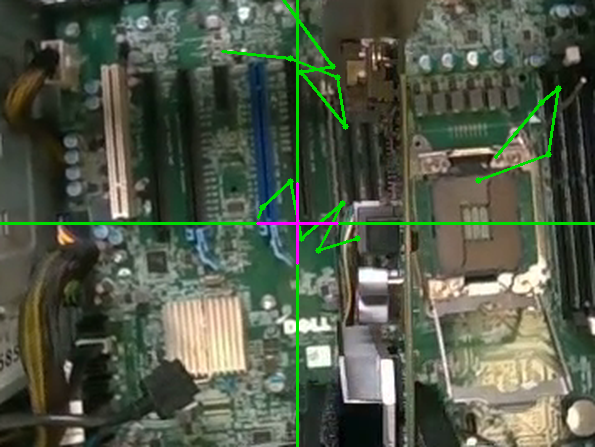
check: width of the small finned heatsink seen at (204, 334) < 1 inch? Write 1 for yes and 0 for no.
0
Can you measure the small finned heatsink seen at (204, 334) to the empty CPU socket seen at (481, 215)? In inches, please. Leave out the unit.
7
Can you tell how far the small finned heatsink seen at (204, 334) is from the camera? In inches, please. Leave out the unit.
15
